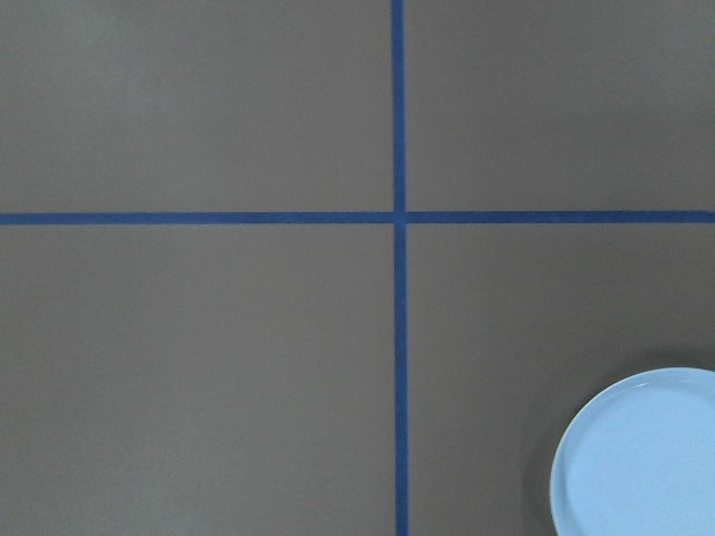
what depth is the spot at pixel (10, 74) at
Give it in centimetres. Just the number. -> 44.8
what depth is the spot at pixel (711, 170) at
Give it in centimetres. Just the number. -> 39.2
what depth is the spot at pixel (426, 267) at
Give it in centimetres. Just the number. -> 41.1
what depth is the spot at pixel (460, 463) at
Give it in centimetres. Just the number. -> 40.4
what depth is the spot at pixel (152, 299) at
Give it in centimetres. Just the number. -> 43.1
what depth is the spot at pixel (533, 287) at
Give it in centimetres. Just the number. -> 40.3
